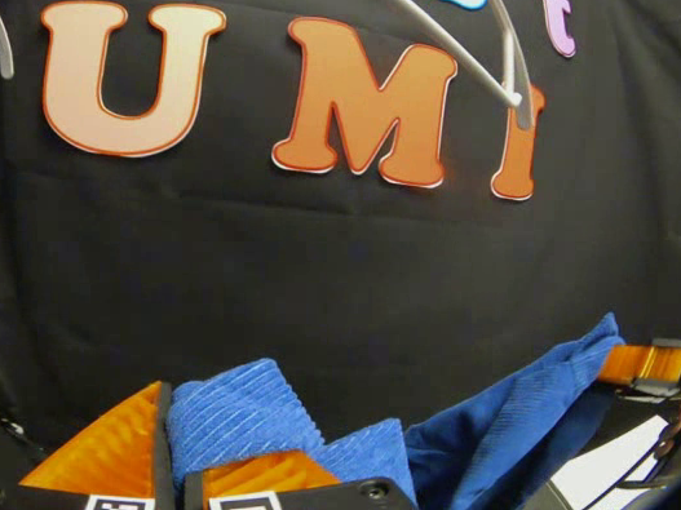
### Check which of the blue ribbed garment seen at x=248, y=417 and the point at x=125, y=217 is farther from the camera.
point at x=125, y=217

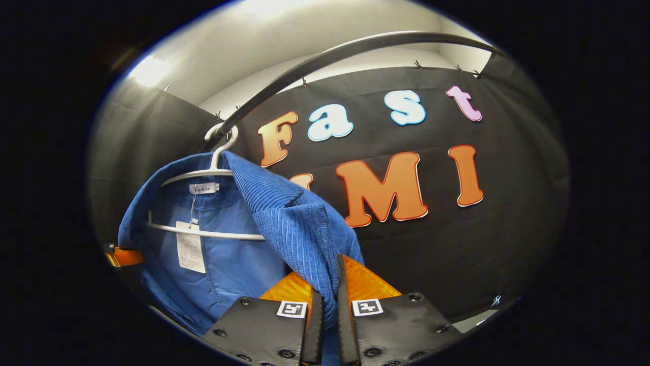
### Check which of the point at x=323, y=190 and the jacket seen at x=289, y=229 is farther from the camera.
point at x=323, y=190

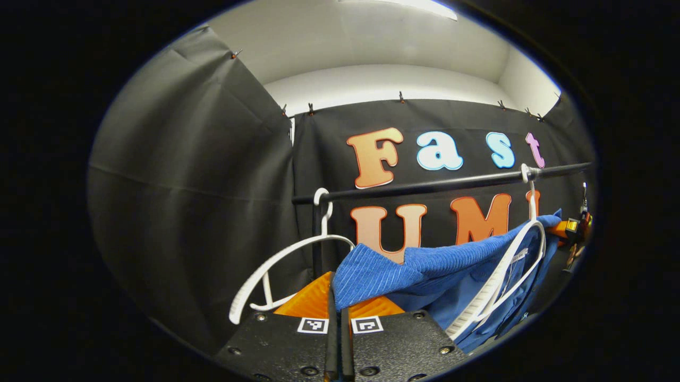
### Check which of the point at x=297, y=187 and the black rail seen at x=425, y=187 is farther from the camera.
point at x=297, y=187

